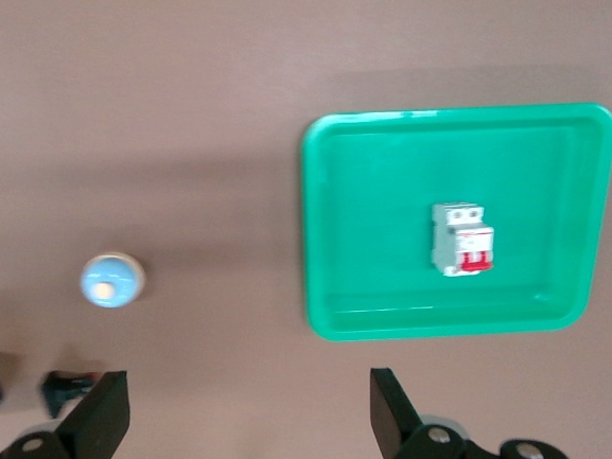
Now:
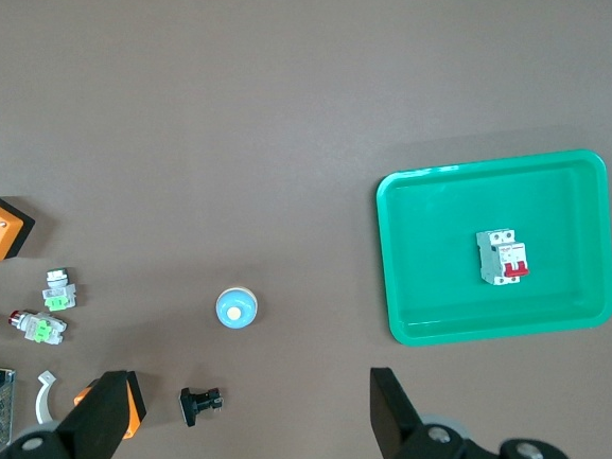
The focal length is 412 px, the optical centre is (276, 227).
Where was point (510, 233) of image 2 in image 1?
[477, 212]
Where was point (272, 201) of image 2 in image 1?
[161, 141]
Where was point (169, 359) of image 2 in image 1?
[28, 337]
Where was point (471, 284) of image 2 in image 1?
[417, 268]
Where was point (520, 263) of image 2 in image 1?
[482, 254]
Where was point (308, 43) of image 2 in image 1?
out of view
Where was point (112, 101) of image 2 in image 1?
out of view
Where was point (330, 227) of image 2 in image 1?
[241, 182]
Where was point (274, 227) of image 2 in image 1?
[164, 177]
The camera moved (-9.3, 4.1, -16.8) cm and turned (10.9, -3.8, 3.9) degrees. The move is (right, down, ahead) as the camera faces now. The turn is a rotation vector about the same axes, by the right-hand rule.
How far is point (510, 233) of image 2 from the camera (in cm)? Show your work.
Match in image 1: (477, 212)
Lens distortion: small
Without the rotation = (477, 212) rotated by (-10.9, 3.8, -3.9) degrees = (515, 276)
Shift in y = 276 - 233 = 43 px
Pixels from centre = 276 - 227 = 49 px
Depth = (focal length * move down - pixels from centre * move ahead) / shift = (412 * 4.1 - 49 * (-16.8)) / 43 = (1689.2 - (-823.2)) / 43 = 2512.4 / 43 = 58.4 cm
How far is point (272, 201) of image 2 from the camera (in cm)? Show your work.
Match in image 1: (161, 141)
Lens distortion: small
Without the rotation = (161, 141) rotated by (-10.9, 3.8, -3.9) degrees = (189, 228)
Shift in x = 189 - 272 = -83 px
Pixels from centre = 189 - 276 = -87 px
Depth = (focal length * move right - pixels from centre * move ahead) / shift = (412 * (-9.3) - (-87) * (-16.8)) / (-83) = (-3831.6 - 1461.6) / (-83) = -5293.2 / (-83) = 63.8 cm
